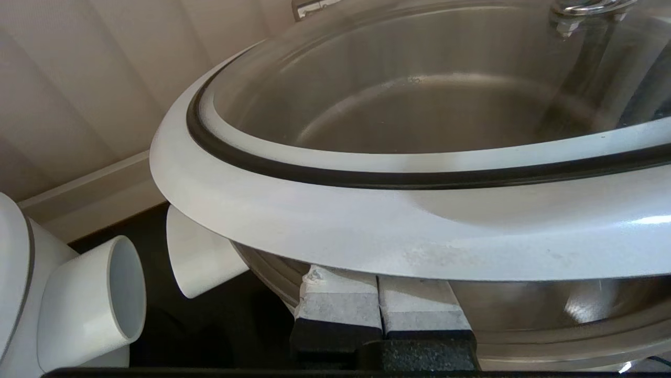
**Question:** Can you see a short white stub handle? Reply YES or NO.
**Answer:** YES

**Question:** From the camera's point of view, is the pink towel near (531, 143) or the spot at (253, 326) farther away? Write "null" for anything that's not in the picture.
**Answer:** null

